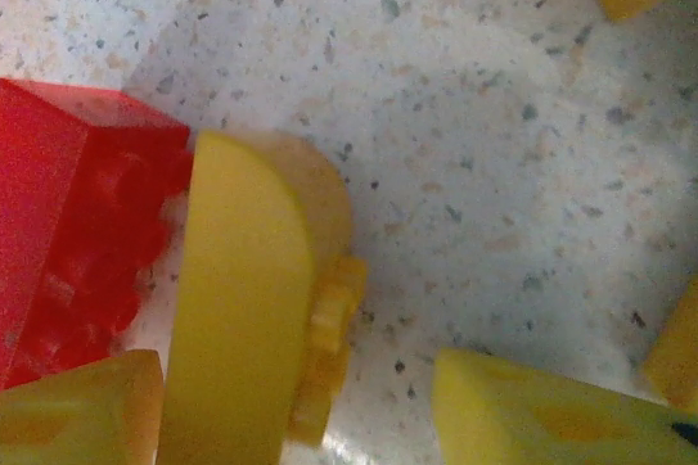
Should I tell a person facing the camera to turn to their right from the red brick at (43, 247) to find the yellow brick at (248, 311)?
a. yes
b. no
b.
To place a cup beside the yellow brick at (248, 311) on the side away from the red brick at (43, 247), should it go left or right of the yellow brick at (248, 311) in the image?
a. right
b. left
a.
